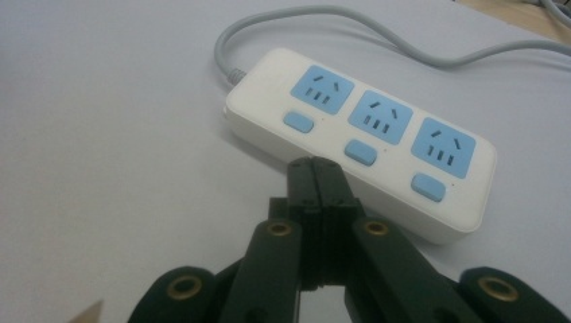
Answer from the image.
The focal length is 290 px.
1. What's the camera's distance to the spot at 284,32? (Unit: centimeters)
Approximately 26.7 cm.
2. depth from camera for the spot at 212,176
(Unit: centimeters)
Approximately 19.2 cm.
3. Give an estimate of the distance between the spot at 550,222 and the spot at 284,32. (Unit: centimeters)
Approximately 24.7 cm.
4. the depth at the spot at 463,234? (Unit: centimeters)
Approximately 15.6 cm.
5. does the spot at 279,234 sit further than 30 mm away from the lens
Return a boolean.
True
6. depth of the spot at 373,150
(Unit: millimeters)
Approximately 171 mm.
